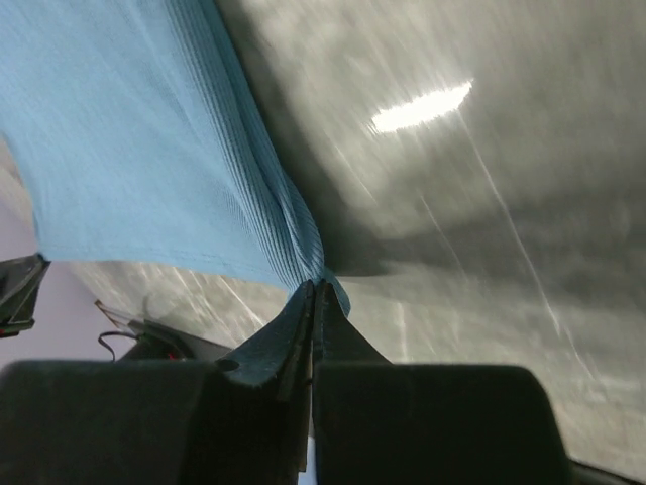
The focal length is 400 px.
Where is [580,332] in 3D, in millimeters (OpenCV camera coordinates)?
(75, 28, 118)

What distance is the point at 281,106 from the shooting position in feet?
0.426

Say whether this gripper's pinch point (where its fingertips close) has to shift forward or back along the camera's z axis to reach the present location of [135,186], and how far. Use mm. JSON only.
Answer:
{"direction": "forward", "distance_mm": 83}

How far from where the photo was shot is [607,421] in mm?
137

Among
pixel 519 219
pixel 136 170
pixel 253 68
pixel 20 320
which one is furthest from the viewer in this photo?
pixel 20 320

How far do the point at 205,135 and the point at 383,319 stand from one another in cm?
10.8

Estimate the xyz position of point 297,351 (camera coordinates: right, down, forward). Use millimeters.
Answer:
(-7, 23, 84)

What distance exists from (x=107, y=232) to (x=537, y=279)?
29.7cm

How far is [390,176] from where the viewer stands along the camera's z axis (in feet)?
0.401

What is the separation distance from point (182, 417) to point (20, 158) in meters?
0.408

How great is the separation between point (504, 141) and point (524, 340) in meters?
0.074

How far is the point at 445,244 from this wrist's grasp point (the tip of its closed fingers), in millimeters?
51

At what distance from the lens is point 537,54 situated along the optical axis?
7.8 centimetres

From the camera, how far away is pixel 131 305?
562 mm

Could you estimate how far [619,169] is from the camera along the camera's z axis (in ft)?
0.273

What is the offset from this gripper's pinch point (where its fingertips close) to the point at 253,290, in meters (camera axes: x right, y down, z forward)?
(-0.043, 0.013, 0.100)

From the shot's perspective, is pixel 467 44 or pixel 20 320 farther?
pixel 20 320

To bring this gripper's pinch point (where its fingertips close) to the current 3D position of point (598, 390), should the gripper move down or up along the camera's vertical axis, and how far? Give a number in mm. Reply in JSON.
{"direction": "down", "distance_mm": 31}

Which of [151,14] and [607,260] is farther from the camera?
[151,14]

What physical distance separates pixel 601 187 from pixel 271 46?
95 mm

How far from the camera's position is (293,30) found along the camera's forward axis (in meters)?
0.108

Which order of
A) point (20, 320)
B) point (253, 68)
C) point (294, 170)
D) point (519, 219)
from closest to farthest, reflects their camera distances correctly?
point (519, 219), point (253, 68), point (294, 170), point (20, 320)

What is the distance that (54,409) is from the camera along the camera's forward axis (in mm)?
31

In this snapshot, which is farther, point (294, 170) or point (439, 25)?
point (294, 170)

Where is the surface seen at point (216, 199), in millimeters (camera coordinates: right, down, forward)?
(-52, -19, 181)

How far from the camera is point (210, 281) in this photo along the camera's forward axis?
0.945 feet

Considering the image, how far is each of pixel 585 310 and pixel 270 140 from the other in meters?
0.111
